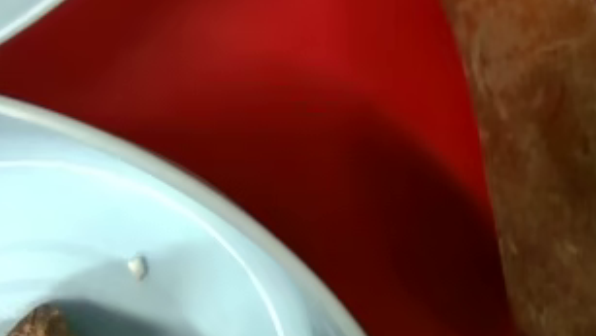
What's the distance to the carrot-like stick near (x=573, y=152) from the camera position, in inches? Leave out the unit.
3.4
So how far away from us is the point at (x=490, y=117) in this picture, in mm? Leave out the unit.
93
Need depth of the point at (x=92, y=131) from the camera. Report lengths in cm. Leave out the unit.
10.5
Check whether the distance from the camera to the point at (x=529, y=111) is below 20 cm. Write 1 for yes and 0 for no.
1
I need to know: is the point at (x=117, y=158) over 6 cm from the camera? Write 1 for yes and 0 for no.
1
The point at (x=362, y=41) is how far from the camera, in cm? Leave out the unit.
10.8
